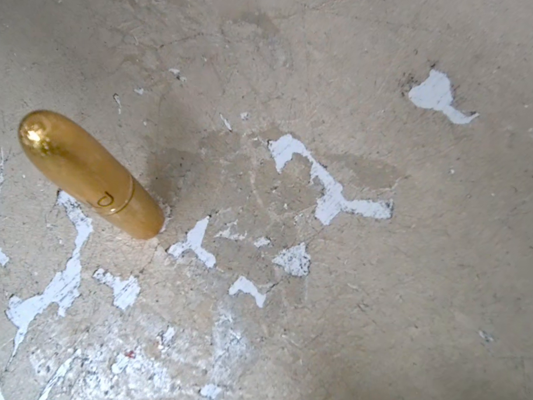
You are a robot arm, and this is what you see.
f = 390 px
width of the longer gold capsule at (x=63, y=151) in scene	0.018 meters
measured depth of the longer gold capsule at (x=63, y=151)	0.116 meters
